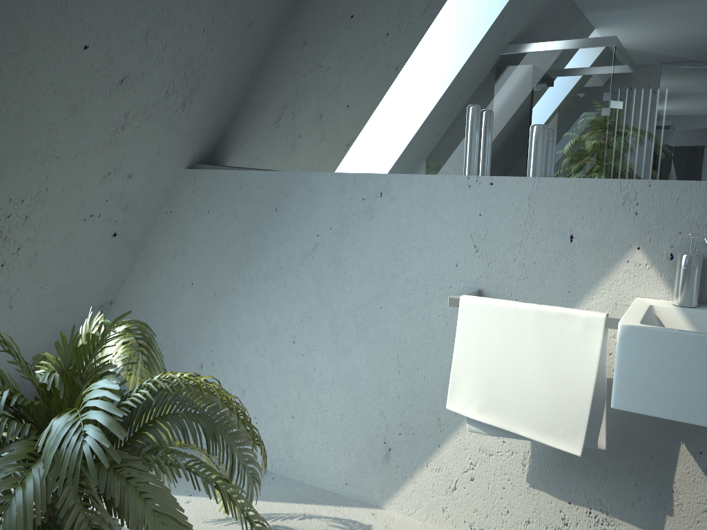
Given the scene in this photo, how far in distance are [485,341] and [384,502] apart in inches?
33.7

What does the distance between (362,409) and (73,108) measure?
143cm

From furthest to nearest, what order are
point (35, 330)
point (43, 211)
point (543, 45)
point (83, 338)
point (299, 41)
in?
1. point (35, 330)
2. point (299, 41)
3. point (43, 211)
4. point (543, 45)
5. point (83, 338)

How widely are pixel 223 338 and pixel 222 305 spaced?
0.14m

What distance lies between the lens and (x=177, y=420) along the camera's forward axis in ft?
5.22

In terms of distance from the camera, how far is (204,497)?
7.56 feet

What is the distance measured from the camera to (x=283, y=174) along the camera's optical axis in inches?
91.8

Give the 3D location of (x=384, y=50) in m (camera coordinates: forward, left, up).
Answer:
(2.20, -0.11, 0.77)

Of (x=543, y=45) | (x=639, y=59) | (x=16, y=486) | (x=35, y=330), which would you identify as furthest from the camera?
(x=35, y=330)

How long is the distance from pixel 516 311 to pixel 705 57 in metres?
0.88

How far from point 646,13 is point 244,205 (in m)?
1.53

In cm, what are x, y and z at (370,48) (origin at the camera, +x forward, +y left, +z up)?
(222, -6, 79)

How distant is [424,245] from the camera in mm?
2065

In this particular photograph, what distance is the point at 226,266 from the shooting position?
2.53 metres

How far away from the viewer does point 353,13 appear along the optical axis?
7.36 feet

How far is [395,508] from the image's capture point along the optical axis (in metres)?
2.24

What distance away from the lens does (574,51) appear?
1875mm

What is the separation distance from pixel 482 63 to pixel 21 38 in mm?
1385

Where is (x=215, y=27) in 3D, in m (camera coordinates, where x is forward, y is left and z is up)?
(2.16, 0.49, 0.84)

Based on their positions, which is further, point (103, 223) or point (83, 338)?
point (103, 223)

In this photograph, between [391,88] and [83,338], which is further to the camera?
[391,88]

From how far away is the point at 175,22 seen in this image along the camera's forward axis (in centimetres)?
202
